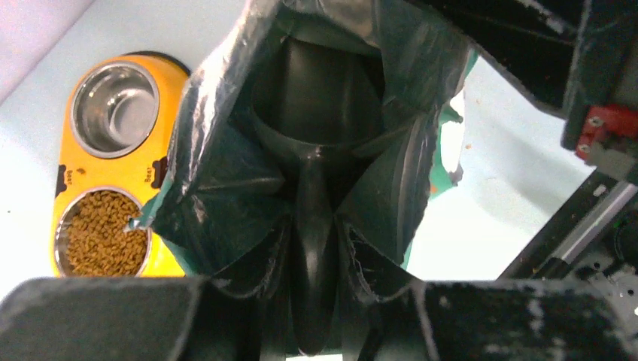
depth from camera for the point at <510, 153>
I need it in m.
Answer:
Approximately 0.389 m
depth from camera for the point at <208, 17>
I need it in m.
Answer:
Approximately 0.475 m
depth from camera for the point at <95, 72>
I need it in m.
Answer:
Approximately 0.439 m
